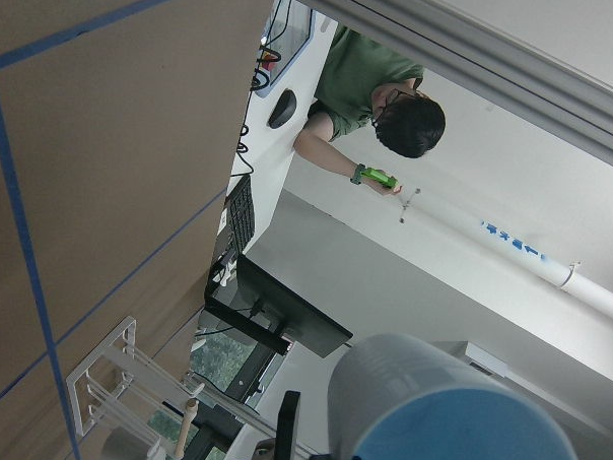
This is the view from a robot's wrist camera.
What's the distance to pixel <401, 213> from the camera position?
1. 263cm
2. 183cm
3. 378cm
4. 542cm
1
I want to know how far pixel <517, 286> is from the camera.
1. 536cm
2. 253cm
2
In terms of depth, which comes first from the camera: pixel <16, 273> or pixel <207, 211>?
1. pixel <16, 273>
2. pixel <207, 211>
1
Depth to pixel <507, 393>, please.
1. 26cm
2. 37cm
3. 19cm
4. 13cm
3
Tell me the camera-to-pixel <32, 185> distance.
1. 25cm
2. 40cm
2
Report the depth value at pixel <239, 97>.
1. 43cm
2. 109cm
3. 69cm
3
